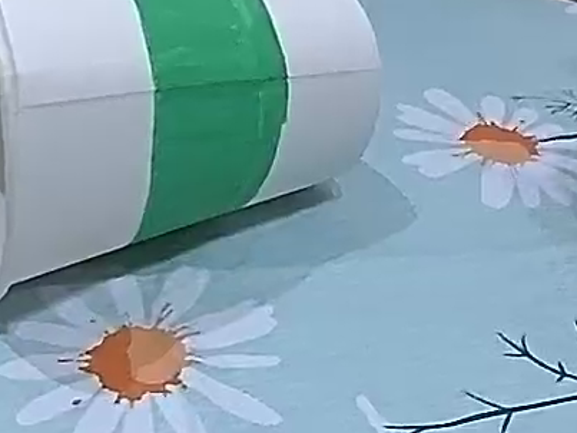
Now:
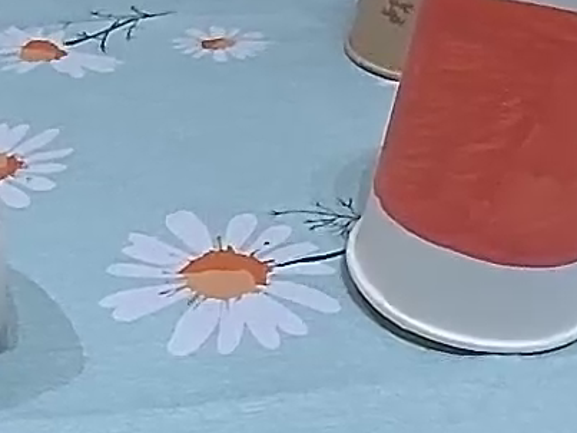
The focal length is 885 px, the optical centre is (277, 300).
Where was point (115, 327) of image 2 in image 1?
[427, 182]
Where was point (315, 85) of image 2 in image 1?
out of view
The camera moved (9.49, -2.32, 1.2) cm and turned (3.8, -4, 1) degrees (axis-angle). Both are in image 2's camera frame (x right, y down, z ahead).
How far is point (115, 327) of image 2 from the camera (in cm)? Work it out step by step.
Same point in image 1: (427, 182)
Lens distortion: small
Corrected for the turn = (427, 182) rotated by (-3.8, 4, -1) degrees = (489, 237)
Disparity in x = 489 - 115 = 374 px
Pixels from centre = 489 - 277 = 212 px
Depth = (focal length * move right - pixels from centre * move ahead) / disparity = (885 * 9.49 - 212 * 1.2) / 374 = (8398.65 - 254.4) / 374 = 8144.25 / 374 = 21.8 cm
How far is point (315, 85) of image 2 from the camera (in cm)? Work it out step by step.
Same point in image 1: out of view, so can't triangulate
Depth ~ 33.2 cm
